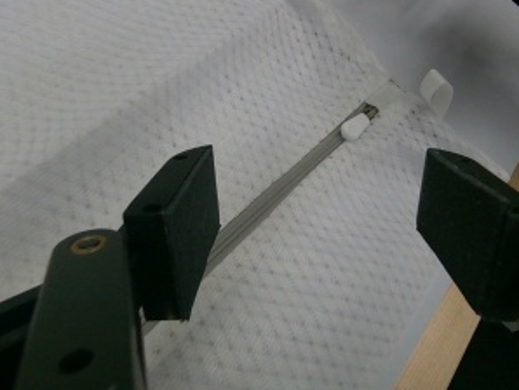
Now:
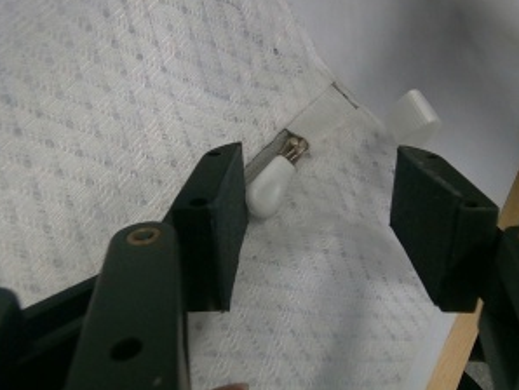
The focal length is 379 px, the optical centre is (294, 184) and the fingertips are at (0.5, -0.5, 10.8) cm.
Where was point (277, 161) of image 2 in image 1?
[362, 114]
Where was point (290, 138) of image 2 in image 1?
[367, 106]
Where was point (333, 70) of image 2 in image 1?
[389, 71]
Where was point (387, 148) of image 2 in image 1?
[426, 112]
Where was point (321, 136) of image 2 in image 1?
[385, 107]
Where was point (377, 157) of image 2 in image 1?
[420, 118]
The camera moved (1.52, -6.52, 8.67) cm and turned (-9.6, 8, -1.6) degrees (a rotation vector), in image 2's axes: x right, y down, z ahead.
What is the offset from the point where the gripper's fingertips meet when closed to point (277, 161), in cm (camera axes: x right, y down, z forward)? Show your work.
Match in image 1: (362, 114)
Lens distortion: small
With the camera's turn undone = (362, 114) rotated by (9.6, -8, 1.6) degrees = (313, 48)
Parallax in y = 48 - 161 = -113 px
Pixels from centre = 48 - 184 = -136 px
Depth = (focal length * move down - pixels from centre * move ahead) / parallax = (379 * (-6.52) - (-136) * 8.67) / (-113) = (-2471.08 - (-1179.12)) / (-113) = -1291.96 / (-113) = 11.4 cm
Right of the camera = (x - centre x) * depth / focal length = (277 - 294) * 11.4 / 379 = -0.5 cm
Down from the camera = (y - centre y) * depth / focal length = (161 - 184) * 11.4 / 379 = -0.7 cm
Offset = (right, down, depth) - fingertips = (-0.5, -0.7, 11.4) - (0.5, -0.5, 10.8) = (-1.0, -0.2, 0.6) cm
Between the fingers? maybe
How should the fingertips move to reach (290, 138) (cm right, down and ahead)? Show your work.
Match in image 1: (367, 106)
Lens distortion: small
With the camera's turn undone = (367, 106) rotated by (9.6, -8, 1.6) degrees = (318, 40)
Parallax in y = 40 - 138 = -98 px
Pixels from centre = 40 - 184 = -144 px
Depth = (focal length * move down - pixels from centre * move ahead) / parallax = (379 * (-6.52) - (-144) * 8.67) / (-98) = (-2471.08 - (-1248.48)) / (-98) = -1222.6 / (-98) = 12.5 cm
Right of the camera = (x - centre x) * depth / focal length = (290 - 294) * 12.5 / 379 = -0.1 cm
Down from the camera = (y - centre y) * depth / focal length = (138 - 184) * 12.5 / 379 = -1.5 cm
Offset = (right, down, depth) - fingertips = (-0.1, -1.5, 12.5) - (0.5, -0.5, 10.8) = (-0.6, -1.0, 1.7) cm
Between the fingers? no
